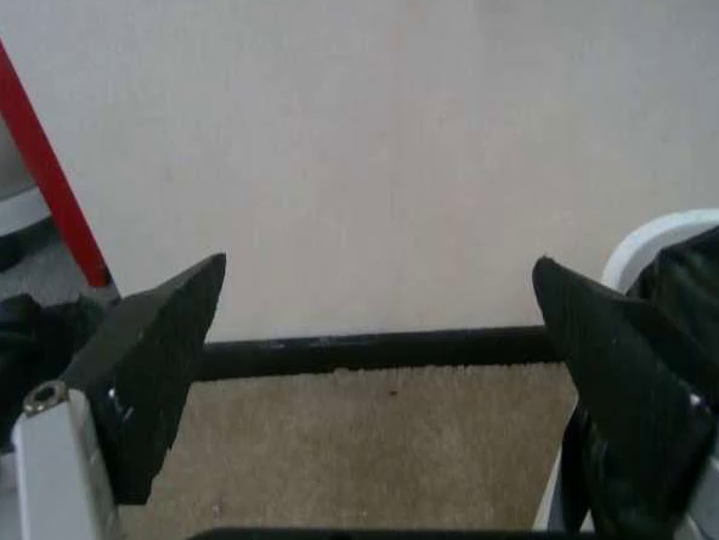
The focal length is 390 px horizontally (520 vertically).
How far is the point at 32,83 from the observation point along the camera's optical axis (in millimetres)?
336

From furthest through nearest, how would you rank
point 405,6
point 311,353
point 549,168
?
point 311,353 → point 549,168 → point 405,6

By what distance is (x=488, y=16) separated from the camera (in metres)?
0.326

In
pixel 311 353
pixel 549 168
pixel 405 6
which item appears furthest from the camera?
pixel 311 353

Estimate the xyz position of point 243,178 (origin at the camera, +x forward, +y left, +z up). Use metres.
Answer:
(0.399, 0.118, 0.070)

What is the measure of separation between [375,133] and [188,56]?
17.3cm

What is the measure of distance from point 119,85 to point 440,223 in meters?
0.329

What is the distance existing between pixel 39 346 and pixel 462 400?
621mm

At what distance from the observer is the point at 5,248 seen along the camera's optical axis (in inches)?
27.54

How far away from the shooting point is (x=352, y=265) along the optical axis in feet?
1.528

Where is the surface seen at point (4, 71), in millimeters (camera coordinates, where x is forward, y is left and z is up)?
(453, 423, 177)

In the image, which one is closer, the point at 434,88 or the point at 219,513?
the point at 434,88

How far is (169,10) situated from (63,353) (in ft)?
1.547

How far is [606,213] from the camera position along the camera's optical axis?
1.422 ft

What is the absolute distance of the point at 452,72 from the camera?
1.147ft

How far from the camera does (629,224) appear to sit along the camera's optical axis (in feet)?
1.453

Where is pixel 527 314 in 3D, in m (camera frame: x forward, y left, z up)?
(0.523, -0.221, -0.044)

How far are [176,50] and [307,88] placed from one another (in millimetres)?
114

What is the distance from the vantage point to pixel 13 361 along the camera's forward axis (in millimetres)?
551

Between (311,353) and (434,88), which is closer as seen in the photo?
(434,88)

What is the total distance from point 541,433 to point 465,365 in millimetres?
113

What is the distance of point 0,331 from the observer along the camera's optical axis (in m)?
0.551
